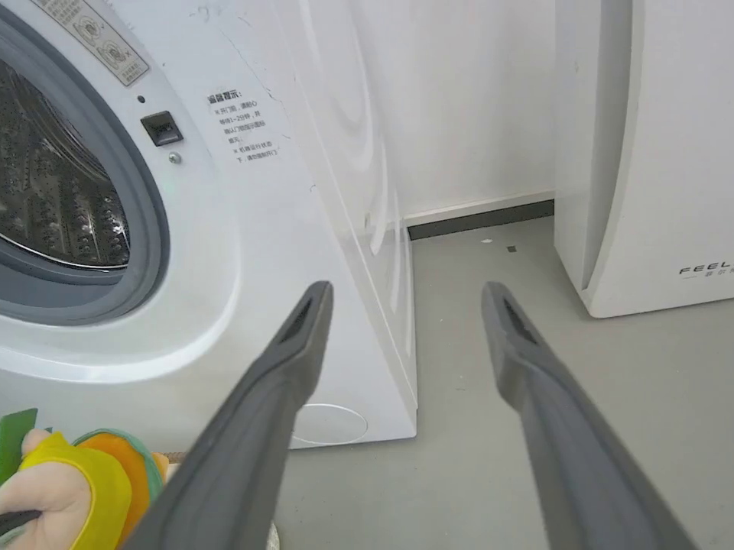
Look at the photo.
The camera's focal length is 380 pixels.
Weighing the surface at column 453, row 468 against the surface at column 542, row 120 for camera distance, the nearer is the surface at column 453, row 468.
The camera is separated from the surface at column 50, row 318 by 437 mm.
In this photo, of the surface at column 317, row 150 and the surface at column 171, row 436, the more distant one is the surface at column 171, row 436.
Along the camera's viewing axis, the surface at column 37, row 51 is 255 mm out.
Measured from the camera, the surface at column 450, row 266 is 820 mm away.
